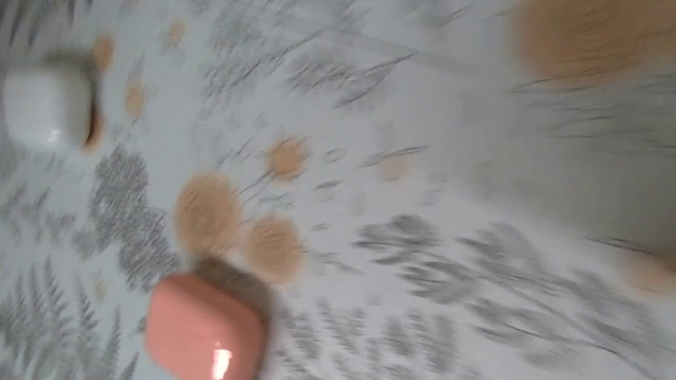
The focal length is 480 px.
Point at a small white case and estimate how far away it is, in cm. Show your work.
Position in the image: (46, 99)
Edge pixels: (47, 65), (47, 151)
Span in pixels = 151 − 65 = 86 px
Real span ≈ 4.4 cm
Depth = focal length × real span ÷ span in pixels = 480 × 4.4 ÷ 86 = 24.6 cm
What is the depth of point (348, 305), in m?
0.18
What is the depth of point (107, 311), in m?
0.26
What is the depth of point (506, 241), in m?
0.15
